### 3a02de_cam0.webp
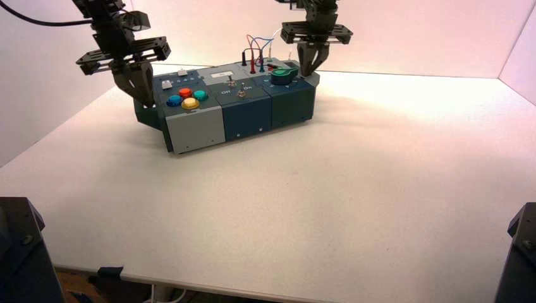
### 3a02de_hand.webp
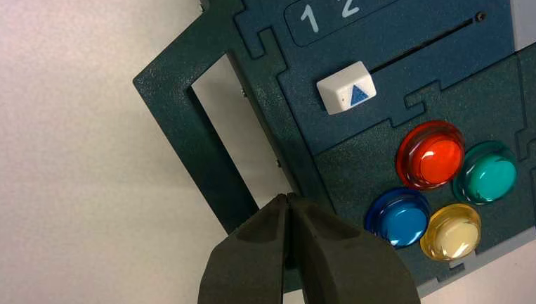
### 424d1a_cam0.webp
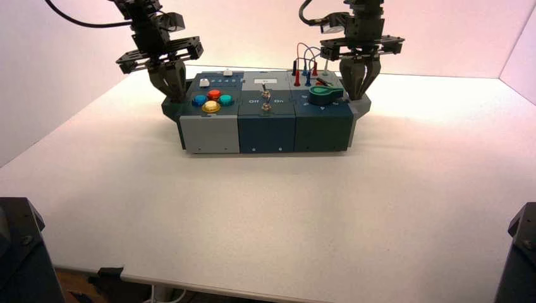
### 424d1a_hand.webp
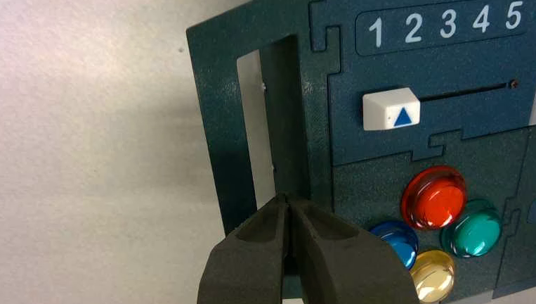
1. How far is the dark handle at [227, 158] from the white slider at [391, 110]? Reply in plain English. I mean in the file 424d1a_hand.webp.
distance from the dark handle at [227, 158] to the white slider at [391, 110] is roughly 2.4 inches
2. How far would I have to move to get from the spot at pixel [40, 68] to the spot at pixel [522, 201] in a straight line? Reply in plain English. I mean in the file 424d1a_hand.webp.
The actual distance between the spot at pixel [40, 68] and the spot at pixel [522, 201] is close to 10.3 inches.
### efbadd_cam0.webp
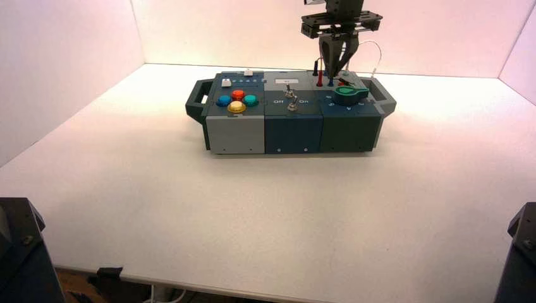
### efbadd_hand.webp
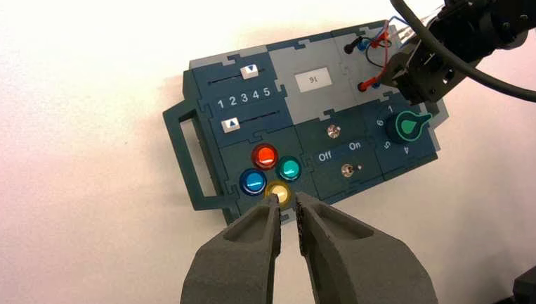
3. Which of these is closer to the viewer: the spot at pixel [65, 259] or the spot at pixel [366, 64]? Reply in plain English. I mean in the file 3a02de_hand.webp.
Of the spot at pixel [65, 259] and the spot at pixel [366, 64], the camera is closer to the spot at pixel [366, 64].
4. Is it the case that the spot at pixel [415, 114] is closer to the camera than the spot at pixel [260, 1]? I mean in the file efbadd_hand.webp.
Yes
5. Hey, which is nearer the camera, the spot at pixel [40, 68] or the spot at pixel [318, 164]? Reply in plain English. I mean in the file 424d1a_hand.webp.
Comparing the spot at pixel [40, 68] and the spot at pixel [318, 164], the smaller distance from the camera belongs to the spot at pixel [318, 164].
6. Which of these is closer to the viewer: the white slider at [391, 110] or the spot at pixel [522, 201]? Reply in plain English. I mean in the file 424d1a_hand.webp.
Checking the white slider at [391, 110] against the spot at pixel [522, 201], the one with less depth is the white slider at [391, 110].
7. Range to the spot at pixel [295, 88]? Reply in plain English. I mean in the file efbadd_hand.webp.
The camera depth at the spot at pixel [295, 88] is 15.5 inches.
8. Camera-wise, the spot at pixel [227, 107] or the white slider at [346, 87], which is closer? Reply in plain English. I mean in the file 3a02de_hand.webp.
The nearer to the camera, of the spot at pixel [227, 107] and the white slider at [346, 87], is the white slider at [346, 87].
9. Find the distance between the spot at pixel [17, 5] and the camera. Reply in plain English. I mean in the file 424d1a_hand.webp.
Measured from the camera, the spot at pixel [17, 5] is 6.0 inches away.
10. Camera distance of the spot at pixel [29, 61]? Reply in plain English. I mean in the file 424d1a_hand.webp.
The camera depth at the spot at pixel [29, 61] is 6.3 inches.
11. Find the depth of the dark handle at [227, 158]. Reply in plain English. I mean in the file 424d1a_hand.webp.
The photo places the dark handle at [227, 158] at a depth of 4.6 inches.
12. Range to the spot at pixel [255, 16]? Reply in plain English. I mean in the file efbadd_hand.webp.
The camera sees the spot at pixel [255, 16] at a depth of 19.3 inches.
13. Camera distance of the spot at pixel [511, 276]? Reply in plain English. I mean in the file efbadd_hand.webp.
In camera coordinates, the spot at pixel [511, 276] has a depth of 22.1 inches.
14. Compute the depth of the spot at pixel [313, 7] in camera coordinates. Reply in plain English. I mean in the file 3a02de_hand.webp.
The z-distance from the camera to the spot at pixel [313, 7] is 4.3 inches.
